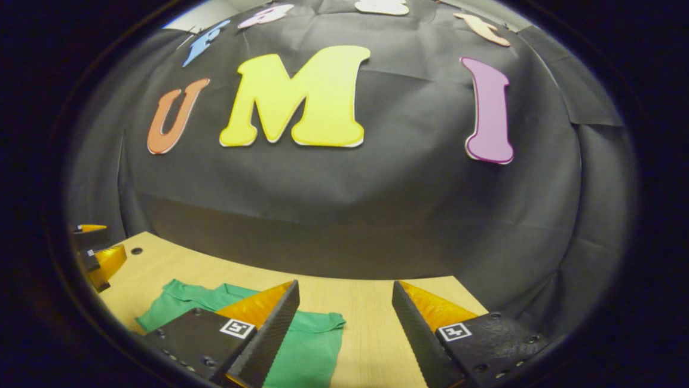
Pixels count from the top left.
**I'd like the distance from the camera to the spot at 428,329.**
Close to 6.5 cm.

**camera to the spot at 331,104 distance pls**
Maybe 36.4 cm.

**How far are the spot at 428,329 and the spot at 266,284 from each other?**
43.3 cm or so.

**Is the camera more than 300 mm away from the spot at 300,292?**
yes

